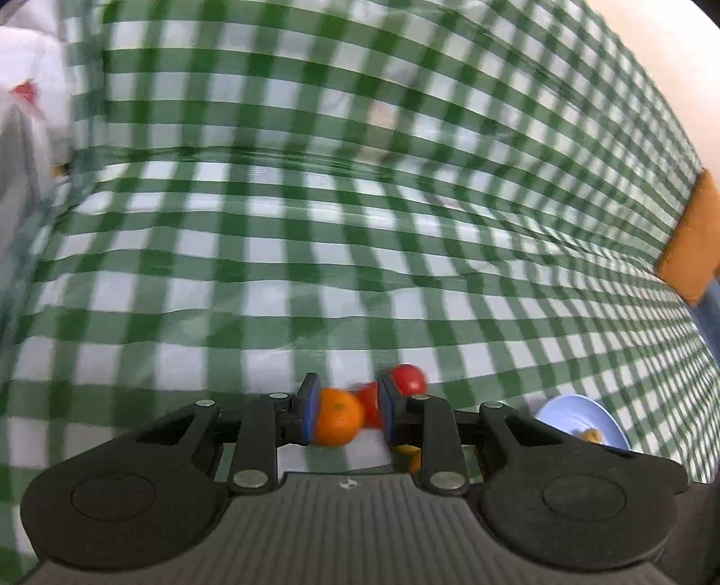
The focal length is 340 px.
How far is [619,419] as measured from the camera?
31.5cm

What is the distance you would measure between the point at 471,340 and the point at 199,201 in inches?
11.68

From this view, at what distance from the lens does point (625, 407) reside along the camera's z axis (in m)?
0.331

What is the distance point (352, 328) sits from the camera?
268 mm

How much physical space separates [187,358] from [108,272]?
0.102m

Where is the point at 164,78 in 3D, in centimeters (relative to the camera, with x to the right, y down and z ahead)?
(-19.4, -23.1, 25.2)

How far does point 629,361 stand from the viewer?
0.390 meters

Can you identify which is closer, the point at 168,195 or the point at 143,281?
the point at 143,281

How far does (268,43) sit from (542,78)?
387 mm

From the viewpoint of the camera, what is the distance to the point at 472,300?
0.337m

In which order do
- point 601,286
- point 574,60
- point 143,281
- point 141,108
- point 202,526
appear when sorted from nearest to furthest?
point 202,526
point 143,281
point 141,108
point 574,60
point 601,286

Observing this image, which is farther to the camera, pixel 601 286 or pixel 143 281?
pixel 601 286

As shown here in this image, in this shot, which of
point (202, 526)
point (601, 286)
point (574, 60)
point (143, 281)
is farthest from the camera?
point (601, 286)

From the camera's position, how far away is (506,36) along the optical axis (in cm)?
30.4

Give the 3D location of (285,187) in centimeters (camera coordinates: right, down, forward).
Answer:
(-7.1, -12.3, 34.9)

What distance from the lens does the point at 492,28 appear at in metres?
0.292

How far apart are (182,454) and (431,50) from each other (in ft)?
1.409

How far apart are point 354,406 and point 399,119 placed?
1.105ft

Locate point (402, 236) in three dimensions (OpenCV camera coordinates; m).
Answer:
(0.058, -0.071, 0.364)

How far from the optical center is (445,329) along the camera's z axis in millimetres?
302

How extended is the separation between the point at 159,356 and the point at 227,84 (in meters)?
0.280

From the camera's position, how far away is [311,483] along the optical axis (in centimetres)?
6.0

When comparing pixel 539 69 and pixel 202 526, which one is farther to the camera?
pixel 539 69
